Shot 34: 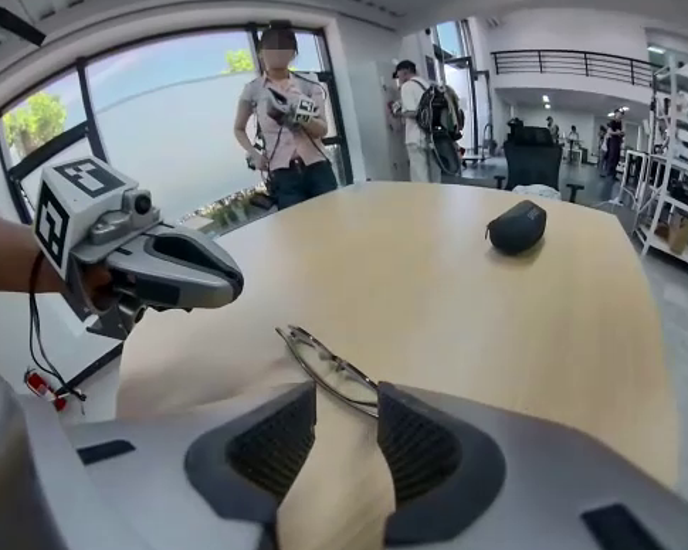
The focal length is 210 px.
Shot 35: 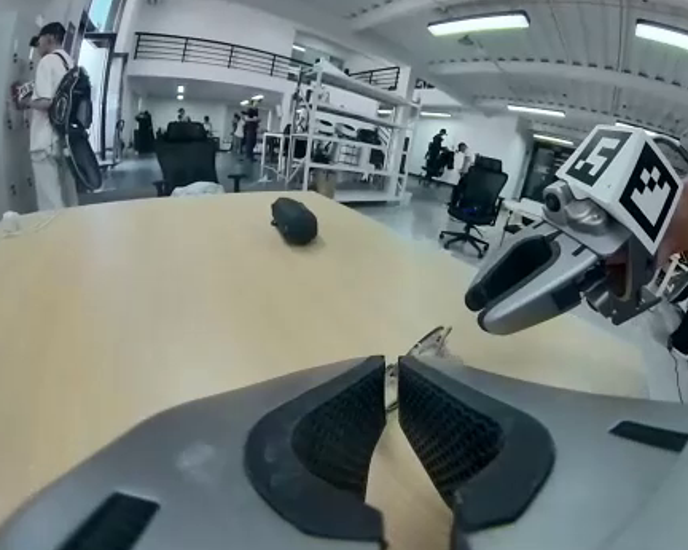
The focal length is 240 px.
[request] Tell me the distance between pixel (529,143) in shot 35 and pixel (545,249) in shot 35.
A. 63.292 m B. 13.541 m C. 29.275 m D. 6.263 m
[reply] D
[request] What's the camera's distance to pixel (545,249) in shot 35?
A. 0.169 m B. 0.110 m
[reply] A
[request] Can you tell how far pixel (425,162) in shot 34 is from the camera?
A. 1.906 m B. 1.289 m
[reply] A
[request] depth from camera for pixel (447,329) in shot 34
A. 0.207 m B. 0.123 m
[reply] A
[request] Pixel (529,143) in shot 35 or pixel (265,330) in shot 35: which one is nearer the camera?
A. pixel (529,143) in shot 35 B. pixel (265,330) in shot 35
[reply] B
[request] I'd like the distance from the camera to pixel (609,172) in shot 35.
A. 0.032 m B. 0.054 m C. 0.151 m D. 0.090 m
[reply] D
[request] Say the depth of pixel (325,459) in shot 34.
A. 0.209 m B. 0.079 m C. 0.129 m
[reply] C
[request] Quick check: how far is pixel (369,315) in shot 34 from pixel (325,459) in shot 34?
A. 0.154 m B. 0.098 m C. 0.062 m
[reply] A
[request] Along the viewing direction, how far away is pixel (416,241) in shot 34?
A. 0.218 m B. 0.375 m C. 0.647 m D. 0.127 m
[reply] B
